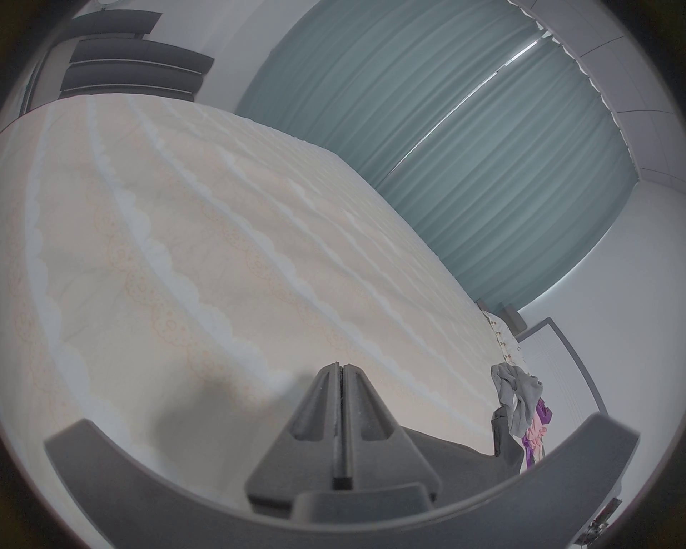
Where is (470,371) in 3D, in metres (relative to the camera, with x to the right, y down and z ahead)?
(0.274, 0.206, 0.319)

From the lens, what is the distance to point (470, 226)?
50.09 inches

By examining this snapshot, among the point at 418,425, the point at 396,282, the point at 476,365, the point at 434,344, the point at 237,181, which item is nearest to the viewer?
the point at 418,425

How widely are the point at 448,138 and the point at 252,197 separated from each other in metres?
1.553

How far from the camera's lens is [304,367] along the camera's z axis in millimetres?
117

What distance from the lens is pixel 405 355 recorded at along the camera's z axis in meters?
0.204

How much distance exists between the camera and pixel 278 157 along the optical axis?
340mm

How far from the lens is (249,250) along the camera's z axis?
147mm

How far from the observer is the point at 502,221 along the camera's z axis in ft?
3.815

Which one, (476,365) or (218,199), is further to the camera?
(476,365)

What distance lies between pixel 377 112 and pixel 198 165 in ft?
5.143

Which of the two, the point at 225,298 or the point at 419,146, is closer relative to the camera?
the point at 225,298

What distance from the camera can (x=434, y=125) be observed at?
105.8 cm

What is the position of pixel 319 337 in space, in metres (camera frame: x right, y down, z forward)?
(-0.018, 0.050, 0.143)

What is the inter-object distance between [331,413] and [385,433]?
0.81 inches

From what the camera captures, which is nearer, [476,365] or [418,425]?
[418,425]

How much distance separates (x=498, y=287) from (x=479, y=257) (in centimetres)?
40.6

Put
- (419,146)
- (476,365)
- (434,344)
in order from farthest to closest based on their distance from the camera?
1. (419,146)
2. (476,365)
3. (434,344)

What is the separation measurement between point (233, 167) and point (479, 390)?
591mm

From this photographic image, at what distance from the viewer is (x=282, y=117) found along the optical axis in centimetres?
138.5

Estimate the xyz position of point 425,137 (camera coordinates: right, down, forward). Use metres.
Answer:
(0.624, -1.028, 1.116)

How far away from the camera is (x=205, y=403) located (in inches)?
2.61

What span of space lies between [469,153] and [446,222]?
573 mm
